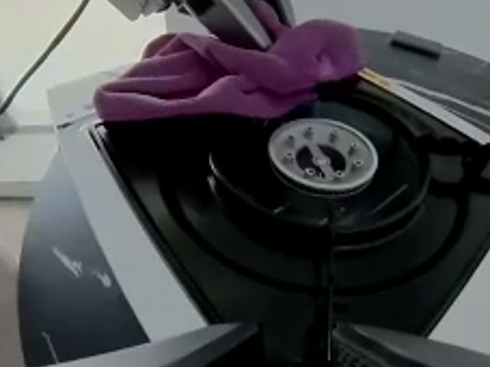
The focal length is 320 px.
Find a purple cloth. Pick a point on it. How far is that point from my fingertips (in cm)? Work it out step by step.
Where the fingertips would meet: at (273, 321), depth ≈ 10.7 cm
Purple cloth: at (186, 72), depth ≈ 21.0 cm
Forward = object depth - fingertip depth = 21.0 - 10.7 = 10.3 cm
Right of the fingertips ≈ -6.5 cm
Down from the fingertips ≈ -11.9 cm
Total distance = sqrt(forward^2 + right^2 + down^2) = sqrt(10.3^2 + (-6.5)^2 + (-11.9)^2) = 17.0 cm
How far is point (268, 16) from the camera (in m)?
0.24
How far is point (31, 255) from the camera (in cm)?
20.7
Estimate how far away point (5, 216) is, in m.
1.03
